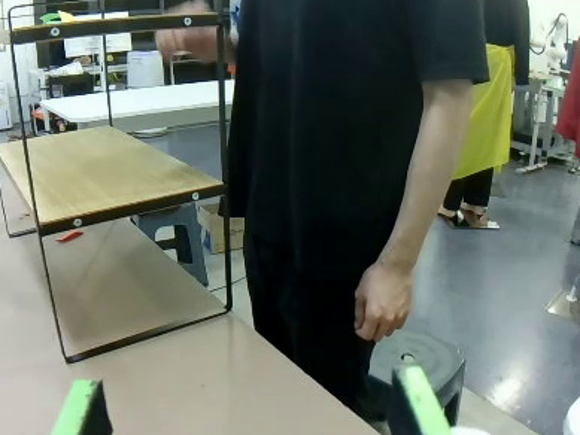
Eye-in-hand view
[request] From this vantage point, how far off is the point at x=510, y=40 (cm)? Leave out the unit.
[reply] 267.1
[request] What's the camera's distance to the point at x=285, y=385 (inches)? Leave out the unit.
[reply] 20.2
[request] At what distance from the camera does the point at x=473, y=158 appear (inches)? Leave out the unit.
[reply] 109.5
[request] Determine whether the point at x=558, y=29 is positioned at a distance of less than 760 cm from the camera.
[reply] yes
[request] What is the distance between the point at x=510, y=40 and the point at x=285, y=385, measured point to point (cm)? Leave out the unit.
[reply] 272.7
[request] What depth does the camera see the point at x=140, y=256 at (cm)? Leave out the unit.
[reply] 77.2
